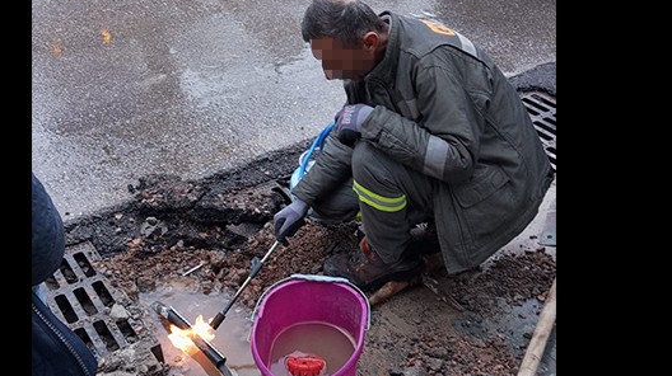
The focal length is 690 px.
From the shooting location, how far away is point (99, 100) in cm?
511

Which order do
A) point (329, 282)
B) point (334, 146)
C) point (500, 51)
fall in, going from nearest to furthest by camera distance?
point (329, 282) < point (334, 146) < point (500, 51)

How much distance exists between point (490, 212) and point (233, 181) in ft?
5.51

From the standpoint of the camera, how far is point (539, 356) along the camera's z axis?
10.1ft

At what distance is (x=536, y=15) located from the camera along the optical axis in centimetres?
673

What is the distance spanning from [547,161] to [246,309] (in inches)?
68.2

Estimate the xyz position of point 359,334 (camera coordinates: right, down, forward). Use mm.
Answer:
(94, 586, 2751)

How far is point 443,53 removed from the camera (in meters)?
3.17

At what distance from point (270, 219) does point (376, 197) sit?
2.86ft

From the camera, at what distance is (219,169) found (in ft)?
14.5

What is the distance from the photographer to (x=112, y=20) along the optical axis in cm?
631

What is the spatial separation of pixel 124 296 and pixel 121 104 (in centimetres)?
206

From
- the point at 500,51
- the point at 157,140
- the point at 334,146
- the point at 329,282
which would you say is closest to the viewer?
the point at 329,282

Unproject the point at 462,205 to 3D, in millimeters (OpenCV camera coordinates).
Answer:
(601, 82, 3315)

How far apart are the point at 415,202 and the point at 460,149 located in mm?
443

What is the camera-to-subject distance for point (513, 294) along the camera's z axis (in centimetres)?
368

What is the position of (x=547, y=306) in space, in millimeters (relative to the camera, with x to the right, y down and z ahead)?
(1001, 563, 3305)

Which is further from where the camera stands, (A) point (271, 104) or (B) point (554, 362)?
(A) point (271, 104)

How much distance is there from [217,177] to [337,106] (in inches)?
52.1

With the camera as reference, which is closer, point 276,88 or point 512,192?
point 512,192

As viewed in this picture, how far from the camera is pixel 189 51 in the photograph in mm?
5870

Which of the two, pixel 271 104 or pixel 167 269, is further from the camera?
pixel 271 104

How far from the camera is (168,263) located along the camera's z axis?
372 centimetres
